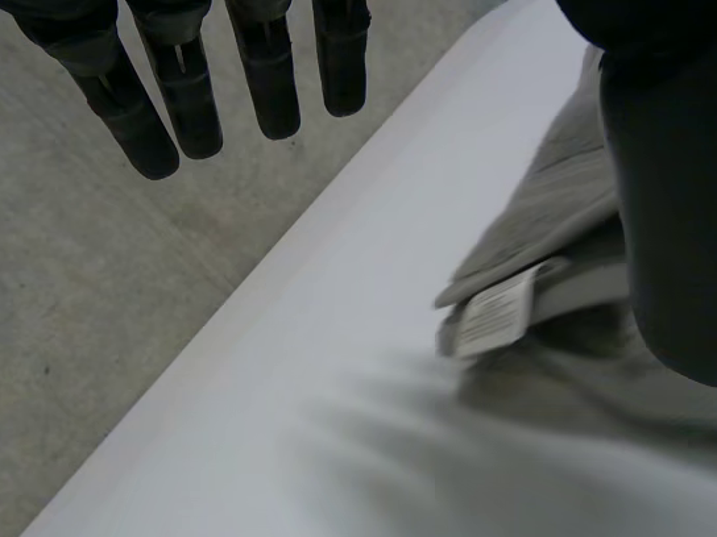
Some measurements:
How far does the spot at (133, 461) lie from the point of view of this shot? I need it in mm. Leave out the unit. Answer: 476
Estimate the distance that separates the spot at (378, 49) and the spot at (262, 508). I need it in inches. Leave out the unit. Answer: 28.3
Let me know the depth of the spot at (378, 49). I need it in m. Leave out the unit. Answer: 0.821
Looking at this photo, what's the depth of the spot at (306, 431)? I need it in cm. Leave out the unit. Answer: 32.8
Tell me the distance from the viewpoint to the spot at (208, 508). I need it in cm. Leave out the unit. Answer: 33.1
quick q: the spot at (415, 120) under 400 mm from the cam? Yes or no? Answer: no
